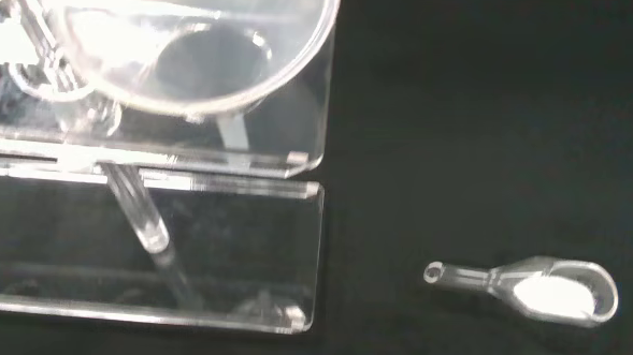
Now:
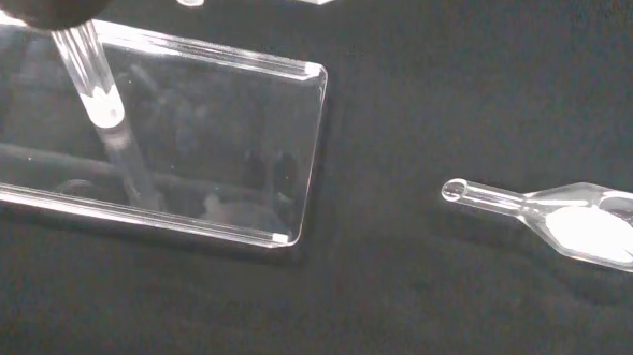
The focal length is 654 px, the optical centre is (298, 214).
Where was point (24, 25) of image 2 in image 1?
[89, 179]
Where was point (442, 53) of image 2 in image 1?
[414, 164]
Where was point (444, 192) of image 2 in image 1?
[425, 275]
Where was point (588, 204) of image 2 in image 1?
[542, 274]
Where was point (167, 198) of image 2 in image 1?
[207, 301]
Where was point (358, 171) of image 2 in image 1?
[355, 264]
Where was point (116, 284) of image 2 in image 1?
out of view
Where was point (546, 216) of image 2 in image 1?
[513, 286]
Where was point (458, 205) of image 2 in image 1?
[438, 285]
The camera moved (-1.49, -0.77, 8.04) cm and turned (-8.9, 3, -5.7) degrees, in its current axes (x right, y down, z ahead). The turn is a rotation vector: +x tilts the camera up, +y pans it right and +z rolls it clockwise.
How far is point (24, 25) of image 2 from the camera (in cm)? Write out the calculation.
Match in image 1: (89, 179)
Lens distortion: small
With the camera's turn undone = (89, 179) rotated by (8.9, -3, 5.7) degrees = (55, 50)
Parallax in x = 55 - 24 = 31 px
Pixels from centre = 55 - 298 = -243 px
Depth = (focal length * move right - pixels from centre * move ahead) / parallax = (654 * (-1.49) - (-243) * 8.04) / 31 = (-974.46 - (-1953.72)) / 31 = 979.26 / 31 = 31.6 cm
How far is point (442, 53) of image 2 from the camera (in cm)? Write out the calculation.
Match in image 1: (414, 164)
Lens distortion: small
With the camera's turn undone = (414, 164) rotated by (8.9, -3, 5.7) degrees = (391, 71)
Parallax in x = 391 - 442 = -51 px
Pixels from centre = 391 - 298 = 93 px
Depth = (focal length * move right - pixels from centre * move ahead) / parallax = (654 * (-1.49) - 93 * 8.04) / (-51) = (-974.46 - 747.72) / (-51) = -1722.18 / (-51) = 33.8 cm
